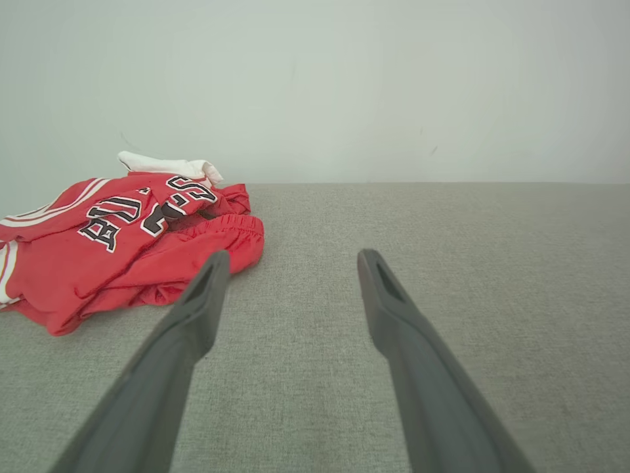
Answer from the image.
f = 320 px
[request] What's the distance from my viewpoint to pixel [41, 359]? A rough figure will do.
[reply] 22 cm
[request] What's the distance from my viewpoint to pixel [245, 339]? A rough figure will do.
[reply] 24 cm
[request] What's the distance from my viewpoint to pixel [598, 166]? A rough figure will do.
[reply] 68 cm
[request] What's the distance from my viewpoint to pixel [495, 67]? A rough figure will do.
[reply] 57 cm
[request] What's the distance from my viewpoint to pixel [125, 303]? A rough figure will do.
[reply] 24 cm
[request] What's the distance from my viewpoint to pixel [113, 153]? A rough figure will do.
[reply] 60 cm
